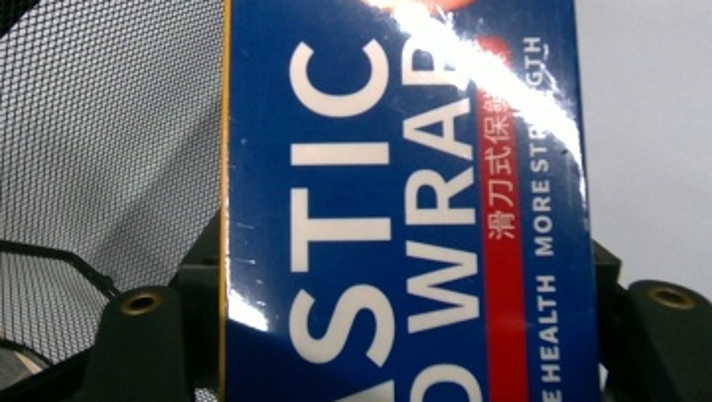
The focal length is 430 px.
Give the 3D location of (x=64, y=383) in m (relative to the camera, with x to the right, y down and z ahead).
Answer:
(-0.045, 0.028, 0.065)

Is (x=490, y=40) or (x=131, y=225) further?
(x=131, y=225)

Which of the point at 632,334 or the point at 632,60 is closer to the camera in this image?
the point at 632,334

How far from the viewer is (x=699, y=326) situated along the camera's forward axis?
0.208 feet

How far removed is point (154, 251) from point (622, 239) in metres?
0.28

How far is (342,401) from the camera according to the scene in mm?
66

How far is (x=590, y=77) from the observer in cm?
27.1

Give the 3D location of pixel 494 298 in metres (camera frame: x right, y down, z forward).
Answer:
(0.021, 0.015, 0.067)

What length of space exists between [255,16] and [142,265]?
0.828 ft

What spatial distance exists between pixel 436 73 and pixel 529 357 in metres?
0.05

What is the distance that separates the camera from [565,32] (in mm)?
70

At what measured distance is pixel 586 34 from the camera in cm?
27.9

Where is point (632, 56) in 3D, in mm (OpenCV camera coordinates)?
(174, -92, 271)

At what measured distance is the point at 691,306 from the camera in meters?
0.07

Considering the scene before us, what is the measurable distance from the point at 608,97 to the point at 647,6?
71 mm

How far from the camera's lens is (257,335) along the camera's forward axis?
0.220 ft

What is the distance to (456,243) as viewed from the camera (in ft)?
0.22

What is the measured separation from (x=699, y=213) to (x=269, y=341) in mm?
273

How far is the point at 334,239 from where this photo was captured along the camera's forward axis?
6.8cm

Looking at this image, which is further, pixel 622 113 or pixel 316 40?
pixel 622 113

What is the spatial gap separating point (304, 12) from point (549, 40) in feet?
0.13
